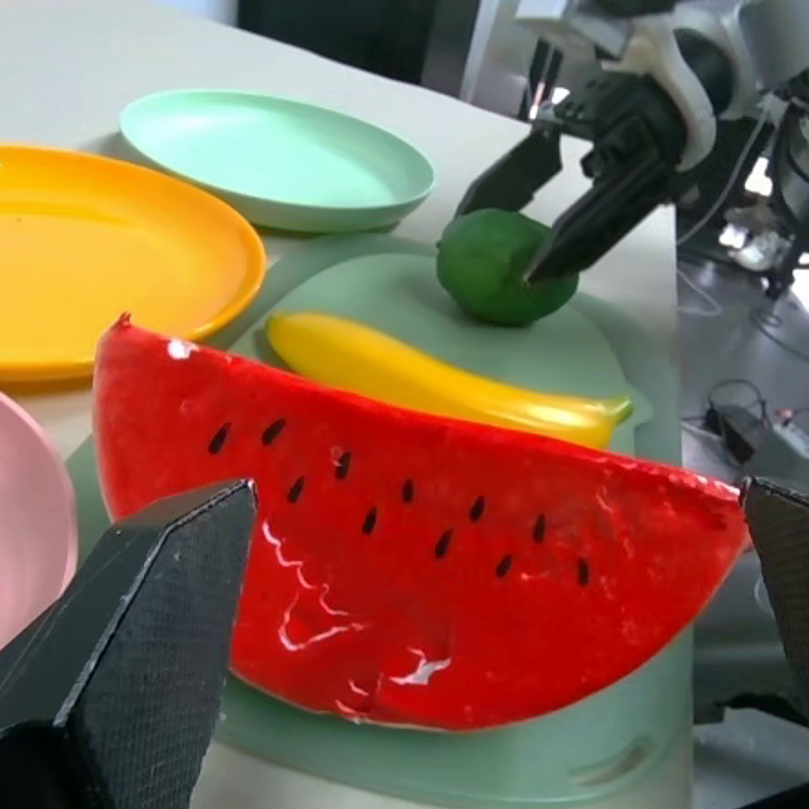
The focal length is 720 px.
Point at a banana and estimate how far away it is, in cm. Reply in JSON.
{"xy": [339, 354], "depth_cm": 27.0}
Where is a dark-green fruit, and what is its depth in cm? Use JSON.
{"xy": [491, 246], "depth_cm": 32.6}
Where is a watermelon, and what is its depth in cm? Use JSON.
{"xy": [458, 574], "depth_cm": 16.0}
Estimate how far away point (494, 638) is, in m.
0.16
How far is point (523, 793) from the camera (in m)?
0.17
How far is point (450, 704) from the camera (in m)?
0.16
